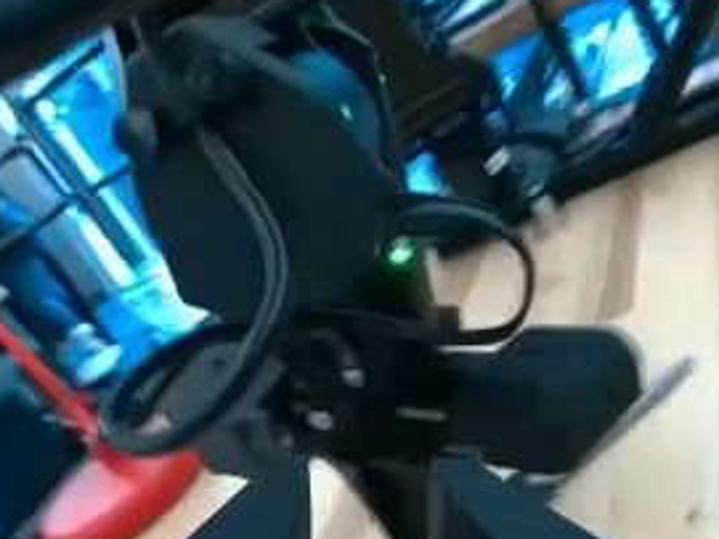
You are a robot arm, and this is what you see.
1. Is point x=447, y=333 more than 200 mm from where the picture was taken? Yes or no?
yes
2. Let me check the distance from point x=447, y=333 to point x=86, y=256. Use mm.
4236
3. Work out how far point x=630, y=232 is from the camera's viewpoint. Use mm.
591
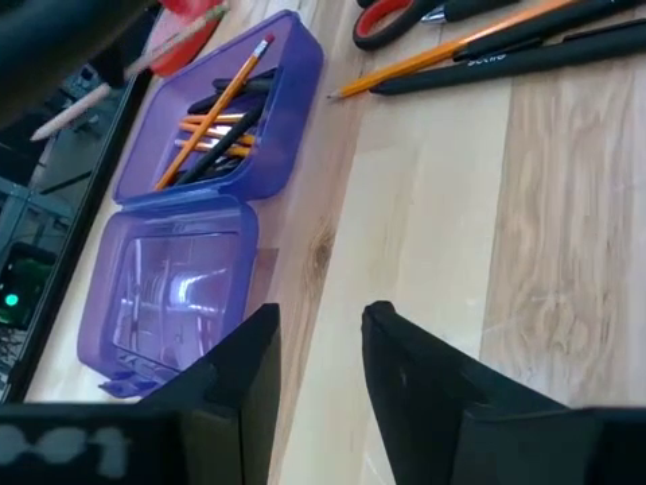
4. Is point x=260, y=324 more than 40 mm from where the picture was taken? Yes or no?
yes
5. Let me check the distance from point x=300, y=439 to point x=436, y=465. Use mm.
160
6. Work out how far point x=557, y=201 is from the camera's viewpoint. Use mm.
181
